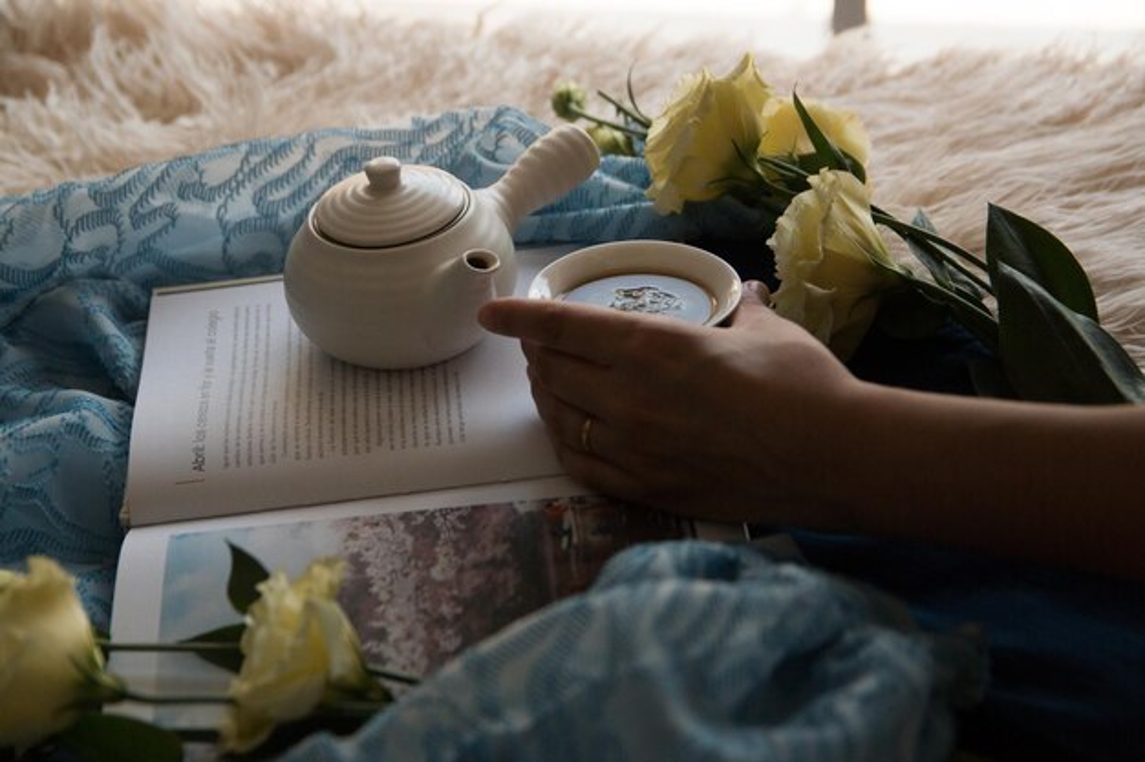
Roughly how long would you say the teapot lid is? Tell me briefly. Answer: It comes to about 6.9 centimeters.
